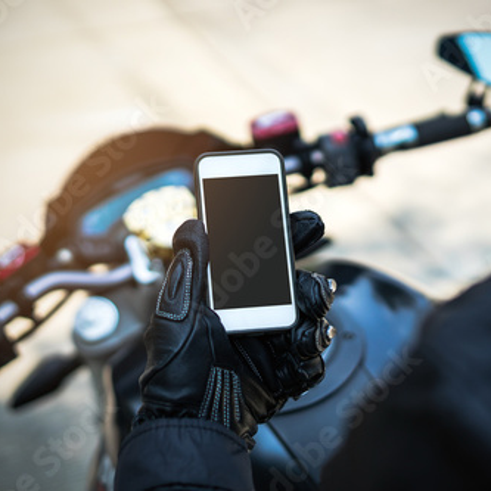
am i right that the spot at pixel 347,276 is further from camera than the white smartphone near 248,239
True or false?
true
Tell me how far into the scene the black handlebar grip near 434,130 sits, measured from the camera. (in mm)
About 1032 mm.
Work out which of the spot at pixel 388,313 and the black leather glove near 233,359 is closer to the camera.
The black leather glove near 233,359 sits closer.
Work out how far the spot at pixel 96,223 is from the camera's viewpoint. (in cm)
Its depth is about 92.6 cm.
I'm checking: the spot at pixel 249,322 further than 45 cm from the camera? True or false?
true
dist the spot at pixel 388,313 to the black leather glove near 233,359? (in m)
0.213 m or so.
